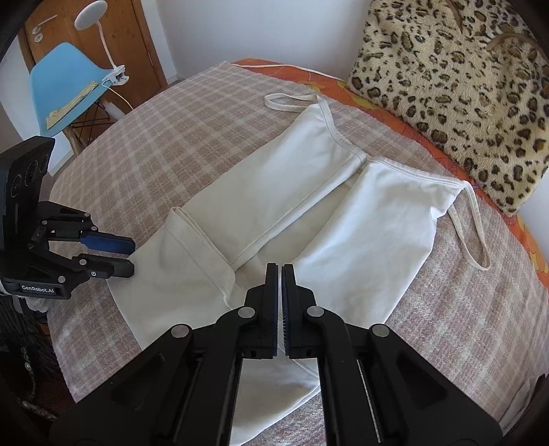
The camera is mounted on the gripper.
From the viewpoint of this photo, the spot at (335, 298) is 14 centimetres away.
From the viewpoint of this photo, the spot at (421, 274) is 15 centimetres away.
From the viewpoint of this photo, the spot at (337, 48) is 35 centimetres away.
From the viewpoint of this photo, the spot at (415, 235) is 16 centimetres away.
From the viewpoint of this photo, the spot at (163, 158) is 25 centimetres away.
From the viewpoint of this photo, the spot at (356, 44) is 31 centimetres away.
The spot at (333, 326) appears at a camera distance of 7 centimetres.
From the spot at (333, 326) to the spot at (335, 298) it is 8 centimetres.
